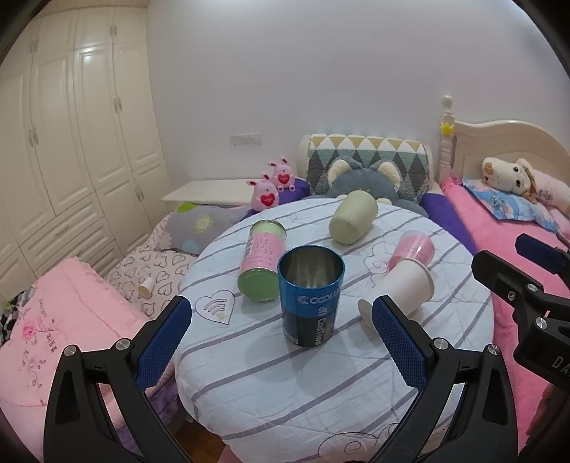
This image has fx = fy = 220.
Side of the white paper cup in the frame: left.
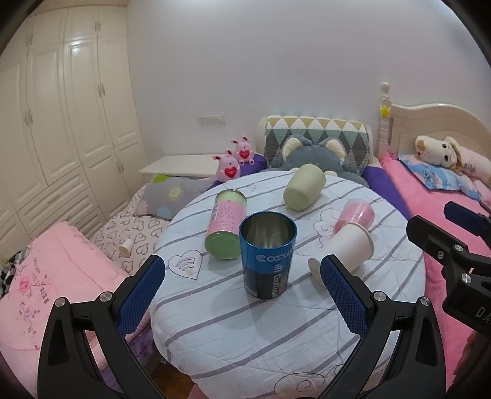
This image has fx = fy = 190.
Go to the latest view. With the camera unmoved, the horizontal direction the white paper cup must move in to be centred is right.
